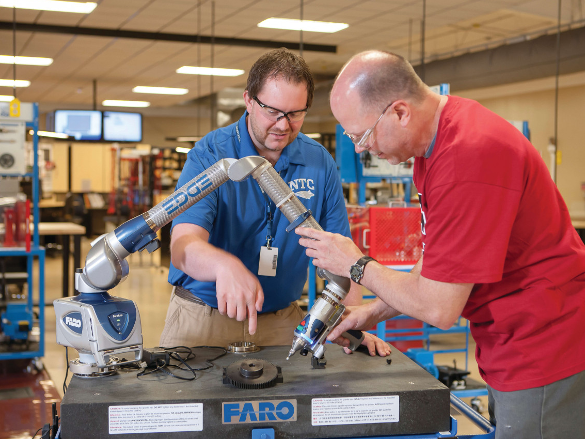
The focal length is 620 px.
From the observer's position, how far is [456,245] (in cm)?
115

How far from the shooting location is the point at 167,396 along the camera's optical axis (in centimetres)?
115

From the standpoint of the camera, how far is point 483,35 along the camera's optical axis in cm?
1029

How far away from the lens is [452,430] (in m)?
1.20

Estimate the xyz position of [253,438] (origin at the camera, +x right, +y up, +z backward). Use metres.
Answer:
(-0.07, -0.41, -1.14)

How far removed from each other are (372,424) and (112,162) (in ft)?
47.5

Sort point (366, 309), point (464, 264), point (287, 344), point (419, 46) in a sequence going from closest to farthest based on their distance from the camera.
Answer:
1. point (464, 264)
2. point (366, 309)
3. point (287, 344)
4. point (419, 46)

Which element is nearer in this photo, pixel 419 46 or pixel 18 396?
pixel 18 396

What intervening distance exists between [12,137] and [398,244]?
3249 millimetres

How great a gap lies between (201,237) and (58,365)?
3.95m

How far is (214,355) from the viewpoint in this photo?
1468 millimetres

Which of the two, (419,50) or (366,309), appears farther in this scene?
(419,50)

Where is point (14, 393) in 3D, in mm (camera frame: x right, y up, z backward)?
(-1938, -1214, -4355)

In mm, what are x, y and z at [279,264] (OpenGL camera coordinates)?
(-38, -135, -1841)

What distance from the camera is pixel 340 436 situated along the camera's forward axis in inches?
46.2

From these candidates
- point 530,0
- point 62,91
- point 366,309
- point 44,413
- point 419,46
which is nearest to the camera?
point 366,309

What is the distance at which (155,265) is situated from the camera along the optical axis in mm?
10784

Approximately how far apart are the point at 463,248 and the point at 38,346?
498cm

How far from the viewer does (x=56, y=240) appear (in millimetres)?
8996

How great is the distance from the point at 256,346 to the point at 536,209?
737mm

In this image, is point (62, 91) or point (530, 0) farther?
point (62, 91)

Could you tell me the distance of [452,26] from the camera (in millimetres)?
9561

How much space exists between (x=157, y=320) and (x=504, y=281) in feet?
18.4
